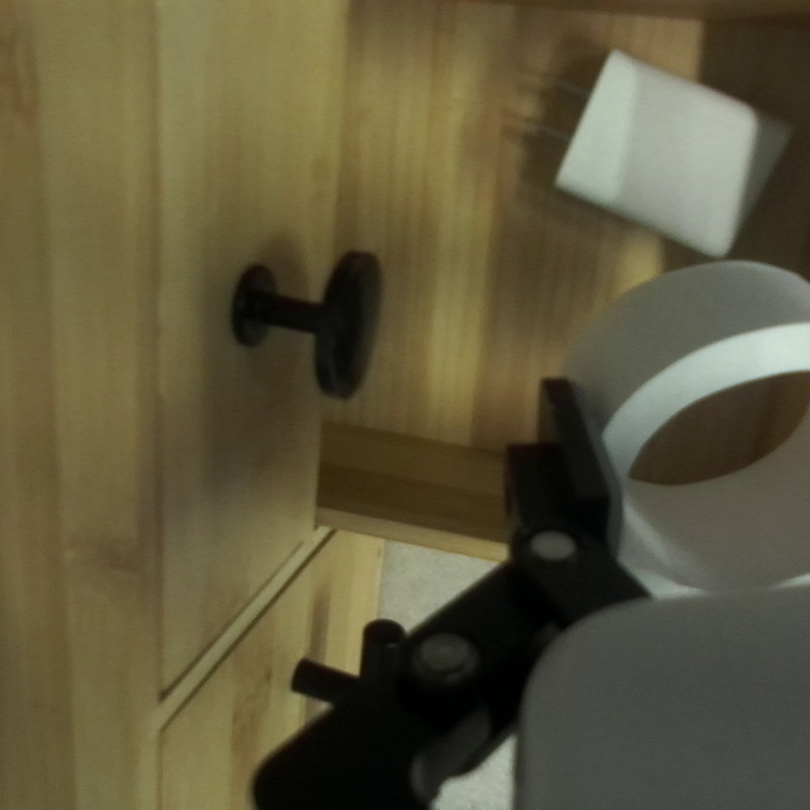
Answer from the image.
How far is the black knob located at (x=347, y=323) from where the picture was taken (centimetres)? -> Approximately 15.7cm.
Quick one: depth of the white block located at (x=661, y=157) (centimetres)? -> Approximately 21.7cm.
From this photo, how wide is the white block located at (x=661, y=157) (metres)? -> Approximately 0.053m.
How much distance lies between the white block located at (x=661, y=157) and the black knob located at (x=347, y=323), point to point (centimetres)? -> Approximately 11.0cm.
